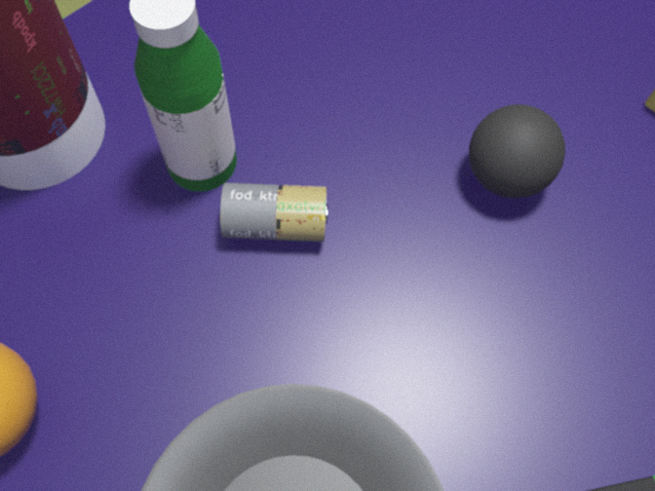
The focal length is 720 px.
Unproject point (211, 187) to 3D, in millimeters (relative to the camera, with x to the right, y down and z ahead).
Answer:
(-73, -36, 453)

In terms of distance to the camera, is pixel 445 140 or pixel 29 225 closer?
pixel 29 225

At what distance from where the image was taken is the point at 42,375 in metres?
0.40

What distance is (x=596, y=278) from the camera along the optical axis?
1.433ft

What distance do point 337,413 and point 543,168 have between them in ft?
0.60

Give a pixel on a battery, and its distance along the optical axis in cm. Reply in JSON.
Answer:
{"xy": [273, 211], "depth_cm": 41.5}

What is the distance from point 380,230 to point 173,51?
169 millimetres

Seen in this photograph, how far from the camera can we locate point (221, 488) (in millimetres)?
376

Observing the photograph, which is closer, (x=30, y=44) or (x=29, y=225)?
(x=30, y=44)

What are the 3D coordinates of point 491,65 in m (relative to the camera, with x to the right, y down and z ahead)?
(0.114, -0.125, 0.502)

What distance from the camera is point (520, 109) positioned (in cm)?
42.2

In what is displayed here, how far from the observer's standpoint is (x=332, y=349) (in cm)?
41.4

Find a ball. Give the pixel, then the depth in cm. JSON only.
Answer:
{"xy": [517, 151], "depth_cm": 41.2}

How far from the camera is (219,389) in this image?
0.40m

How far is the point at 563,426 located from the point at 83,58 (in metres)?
0.39

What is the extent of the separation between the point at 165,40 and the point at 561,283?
0.27 metres

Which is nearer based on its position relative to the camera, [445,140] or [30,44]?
[30,44]

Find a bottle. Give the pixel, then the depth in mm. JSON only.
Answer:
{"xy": [184, 93], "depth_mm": 365}

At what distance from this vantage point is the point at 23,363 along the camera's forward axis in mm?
371

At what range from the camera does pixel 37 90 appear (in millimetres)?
384
